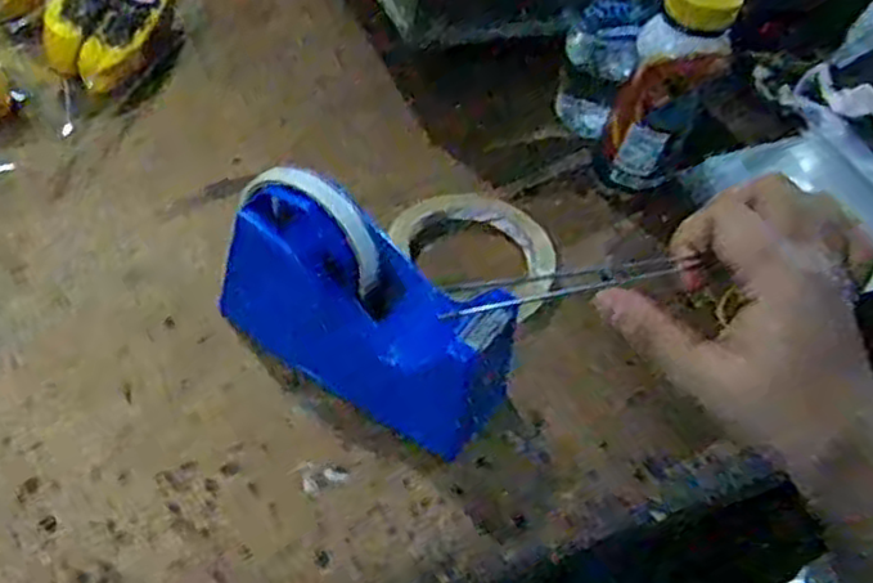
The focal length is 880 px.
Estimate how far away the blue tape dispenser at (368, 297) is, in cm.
45.2
